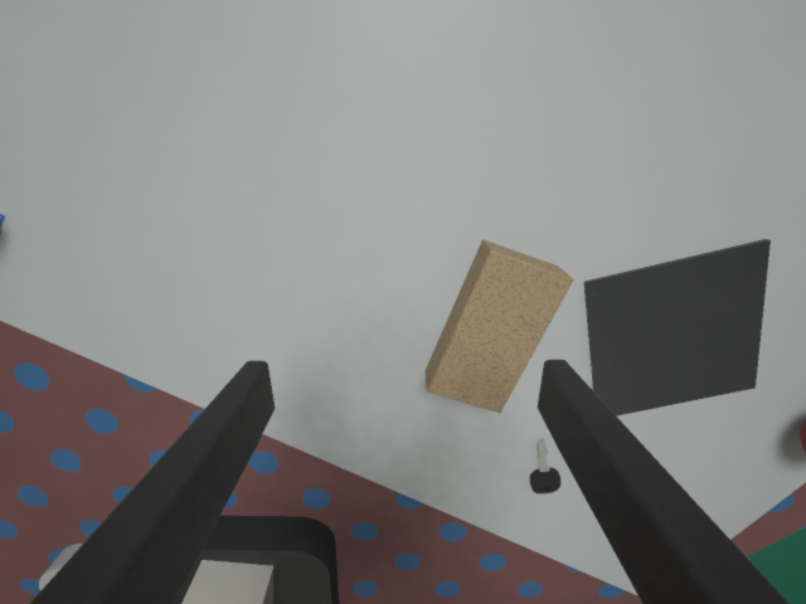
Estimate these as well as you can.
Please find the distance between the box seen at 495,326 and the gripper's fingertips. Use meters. approximately 0.093 m
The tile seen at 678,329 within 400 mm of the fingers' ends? yep
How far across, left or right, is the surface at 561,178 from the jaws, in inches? right by 3.0 in
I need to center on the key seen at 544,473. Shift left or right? right
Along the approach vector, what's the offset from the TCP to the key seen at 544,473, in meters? approximately 0.099 m
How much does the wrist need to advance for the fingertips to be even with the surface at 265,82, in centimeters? approximately 10.0 cm
